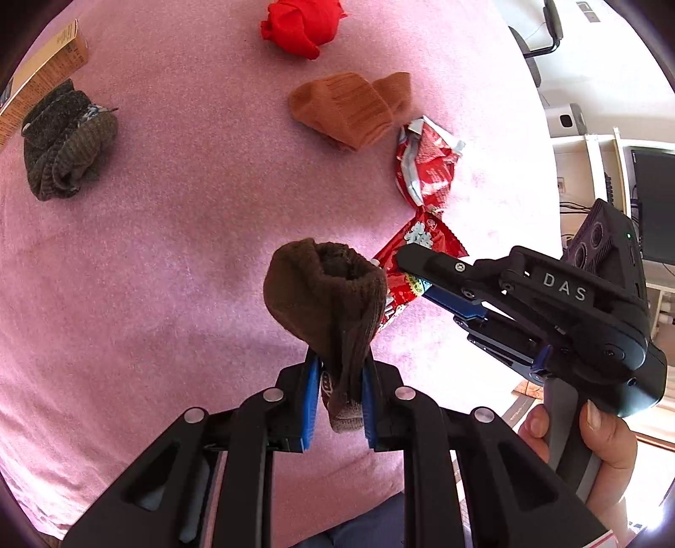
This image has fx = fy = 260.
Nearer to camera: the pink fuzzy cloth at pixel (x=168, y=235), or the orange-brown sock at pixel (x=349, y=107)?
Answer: It's the pink fuzzy cloth.
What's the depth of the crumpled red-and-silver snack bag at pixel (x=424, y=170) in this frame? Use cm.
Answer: It's roughly 17 centimetres from the lens.
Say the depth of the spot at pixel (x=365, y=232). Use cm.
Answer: 16 centimetres.
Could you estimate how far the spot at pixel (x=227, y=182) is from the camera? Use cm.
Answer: 12 centimetres.
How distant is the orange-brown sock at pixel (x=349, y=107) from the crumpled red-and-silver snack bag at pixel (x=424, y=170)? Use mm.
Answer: Roughly 69 millimetres.
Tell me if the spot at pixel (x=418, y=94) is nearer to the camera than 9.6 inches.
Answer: yep
